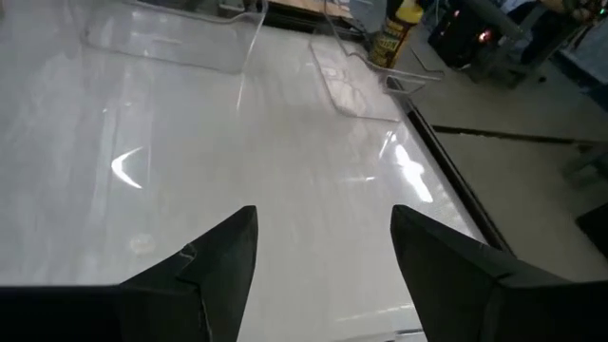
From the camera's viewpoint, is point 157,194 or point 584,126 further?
point 584,126

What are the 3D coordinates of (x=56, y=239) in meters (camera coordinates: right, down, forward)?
(-0.215, 0.061, 0.268)

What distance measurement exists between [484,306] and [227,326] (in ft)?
0.188

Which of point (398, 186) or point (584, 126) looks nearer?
point (398, 186)

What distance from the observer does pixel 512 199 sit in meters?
2.045

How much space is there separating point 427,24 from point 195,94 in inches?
151.40

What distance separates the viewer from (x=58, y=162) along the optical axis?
30.9 cm

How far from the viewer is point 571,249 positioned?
76.10 inches

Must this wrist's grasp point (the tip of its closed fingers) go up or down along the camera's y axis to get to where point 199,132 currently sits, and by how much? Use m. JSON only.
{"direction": "up", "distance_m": 0.067}

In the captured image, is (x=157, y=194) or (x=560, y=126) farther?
(x=560, y=126)

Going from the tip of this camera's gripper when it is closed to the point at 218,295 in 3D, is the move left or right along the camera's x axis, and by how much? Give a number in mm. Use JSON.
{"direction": "left", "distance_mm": 29}

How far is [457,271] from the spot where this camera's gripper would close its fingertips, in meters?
0.047

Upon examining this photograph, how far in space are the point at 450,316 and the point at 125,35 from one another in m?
0.548

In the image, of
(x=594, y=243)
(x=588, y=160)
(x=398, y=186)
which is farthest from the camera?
(x=588, y=160)

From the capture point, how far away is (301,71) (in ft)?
1.848

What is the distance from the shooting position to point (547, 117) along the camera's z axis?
3.167 meters

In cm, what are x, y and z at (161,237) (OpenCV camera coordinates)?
(-13.7, 6.5, 30.1)

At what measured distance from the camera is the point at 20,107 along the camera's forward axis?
13.08 inches

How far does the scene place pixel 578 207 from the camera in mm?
2275

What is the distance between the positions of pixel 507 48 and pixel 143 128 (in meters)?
3.651

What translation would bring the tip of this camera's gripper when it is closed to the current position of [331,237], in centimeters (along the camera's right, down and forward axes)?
(2.4, 6.1, 25.8)

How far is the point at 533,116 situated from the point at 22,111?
12.477 ft

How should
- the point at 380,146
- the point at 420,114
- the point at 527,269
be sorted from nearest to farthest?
the point at 527,269
the point at 380,146
the point at 420,114

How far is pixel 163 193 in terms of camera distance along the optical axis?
1.081ft

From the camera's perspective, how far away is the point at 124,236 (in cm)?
28.9

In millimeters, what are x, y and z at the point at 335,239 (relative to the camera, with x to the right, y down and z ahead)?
(40, 82, 368)

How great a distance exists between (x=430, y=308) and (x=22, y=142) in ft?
1.298
